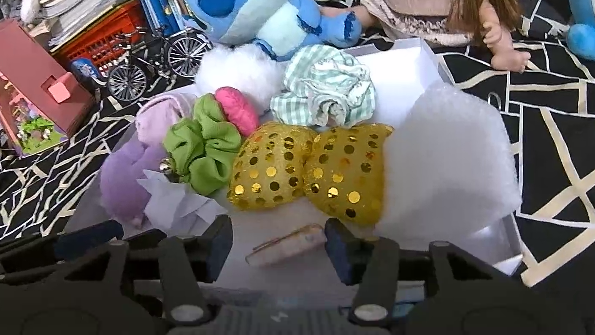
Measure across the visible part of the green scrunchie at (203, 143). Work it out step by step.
True span ~ 5.6 cm
Edge pixels: (175, 167), (234, 126)
Span in pixels = sqrt((234 - 175)**2 + (167 - 126)**2) = 72 px
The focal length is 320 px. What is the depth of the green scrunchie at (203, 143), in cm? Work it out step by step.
Distance from the camera = focal length * true span / span in pixels = 320 * 5.6 / 72 = 24.9 cm
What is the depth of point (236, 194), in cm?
19.7
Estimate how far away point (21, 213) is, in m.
0.322
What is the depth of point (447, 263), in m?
0.078
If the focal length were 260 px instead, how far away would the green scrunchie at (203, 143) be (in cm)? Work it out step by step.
Distance from the camera = focal length * true span / span in pixels = 260 * 5.6 / 72 = 20.2 cm
